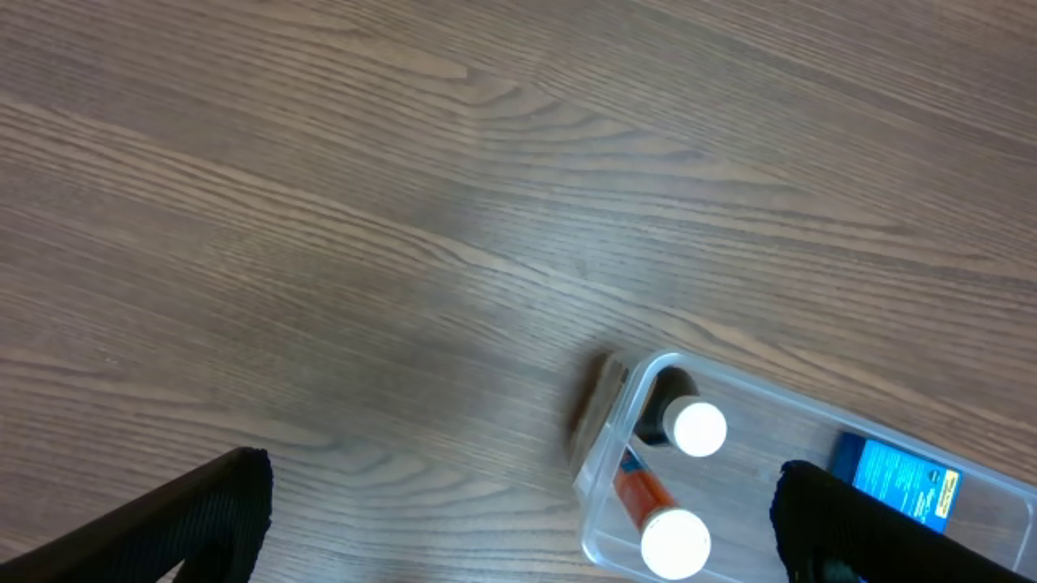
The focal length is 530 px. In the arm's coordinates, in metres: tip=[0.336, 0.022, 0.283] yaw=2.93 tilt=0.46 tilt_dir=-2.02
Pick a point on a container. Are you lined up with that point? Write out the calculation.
Container: pixel (786, 428)
Going straight down, the gripper lands at: (473, 337)
Error right in the image: about 0.244 m
Error up in the image: about -0.070 m
Image right, in the arm's axes = (cos(yaw), sin(yaw)) = (cos(2.93), sin(2.93)) = (-0.978, 0.210)
Image up, in the arm's axes = (-sin(yaw), cos(yaw)) = (-0.210, -0.978)
Move = error right * image right + error up * image up = 0.244 * (-0.978, 0.210) + (-0.070) * (-0.210, -0.978) = (-0.224, 0.120) m
Goal = tip + move = (0.336, 0.022) + (-0.224, 0.120) = (0.112, 0.142) m
Length of the move = sqrt((-0.224)^2 + 0.120^2) = 0.254 m
Lined up (within 0.02 m)? 0.254 >= 0.02, so no
